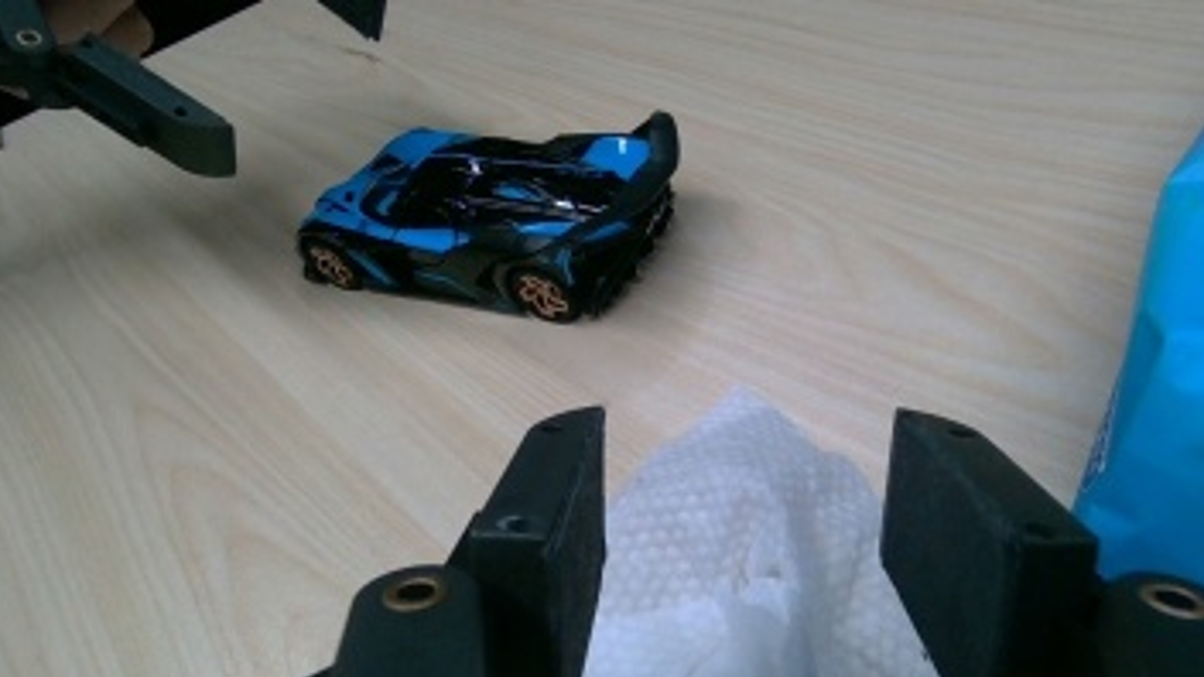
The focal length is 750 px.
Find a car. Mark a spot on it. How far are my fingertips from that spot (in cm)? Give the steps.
Where the fingertips would meet: at (731, 453), depth: about 11.2 cm
Car: at (494, 223), depth: about 22.9 cm
Forward = object depth - fingertip depth = 22.9 - 11.2 = 11.7 cm
Right of the fingertips: about -6.4 cm
Down from the fingertips: about -6.4 cm
Total distance = sqrt(forward^2 + right^2 + down^2) = sqrt(11.7^2 + (-6.4)^2 + (-6.4)^2) = 14.8 cm
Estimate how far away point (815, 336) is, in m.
0.20
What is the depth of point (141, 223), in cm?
33.6
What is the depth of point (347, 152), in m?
0.34
